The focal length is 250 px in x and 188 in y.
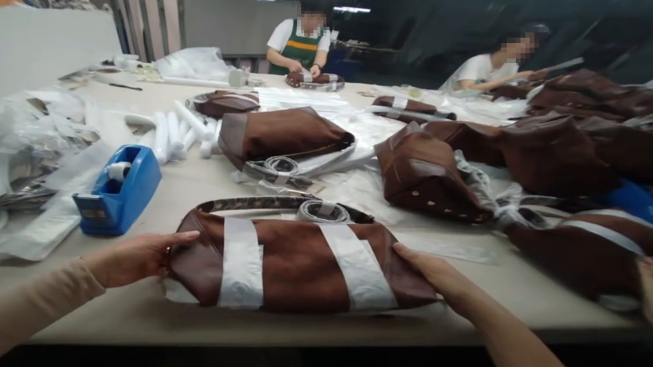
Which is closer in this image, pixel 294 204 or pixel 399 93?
pixel 294 204

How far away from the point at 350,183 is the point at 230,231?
39.1 cm

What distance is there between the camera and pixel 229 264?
270mm

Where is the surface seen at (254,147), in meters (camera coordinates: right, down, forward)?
(-0.152, -0.106, 0.521)

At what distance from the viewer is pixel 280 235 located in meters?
0.351

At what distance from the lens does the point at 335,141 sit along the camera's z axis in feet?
2.206

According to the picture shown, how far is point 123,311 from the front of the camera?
0.744 feet

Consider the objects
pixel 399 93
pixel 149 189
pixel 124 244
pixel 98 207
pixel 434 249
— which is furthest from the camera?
pixel 399 93

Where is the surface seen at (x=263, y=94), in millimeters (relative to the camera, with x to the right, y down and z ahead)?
(-313, -601, 1237)

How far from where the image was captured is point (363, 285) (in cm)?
31.2

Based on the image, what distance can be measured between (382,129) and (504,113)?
3.900 ft

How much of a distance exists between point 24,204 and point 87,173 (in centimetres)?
11.9

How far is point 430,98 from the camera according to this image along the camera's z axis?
5.951 feet

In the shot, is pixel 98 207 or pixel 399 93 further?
pixel 399 93

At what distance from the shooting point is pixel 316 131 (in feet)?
2.099

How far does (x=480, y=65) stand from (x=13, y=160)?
9.052ft

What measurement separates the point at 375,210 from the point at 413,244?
0.110 m

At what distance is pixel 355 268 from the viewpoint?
1.087ft

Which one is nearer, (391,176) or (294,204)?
(294,204)

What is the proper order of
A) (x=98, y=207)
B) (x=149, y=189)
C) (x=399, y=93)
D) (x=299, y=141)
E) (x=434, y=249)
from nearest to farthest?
(x=98, y=207), (x=149, y=189), (x=434, y=249), (x=299, y=141), (x=399, y=93)

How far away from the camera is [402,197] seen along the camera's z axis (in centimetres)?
59.6

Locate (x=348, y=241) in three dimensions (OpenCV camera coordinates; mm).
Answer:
(28, 111, 378)

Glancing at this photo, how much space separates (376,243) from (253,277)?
193mm
